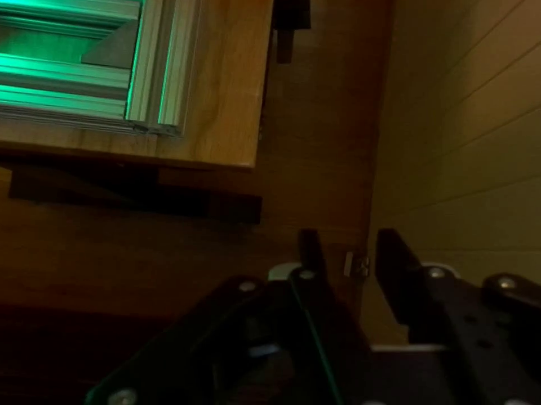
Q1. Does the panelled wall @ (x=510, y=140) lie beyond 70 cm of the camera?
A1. no

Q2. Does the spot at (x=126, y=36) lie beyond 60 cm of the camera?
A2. no

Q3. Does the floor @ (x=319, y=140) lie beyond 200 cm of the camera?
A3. no

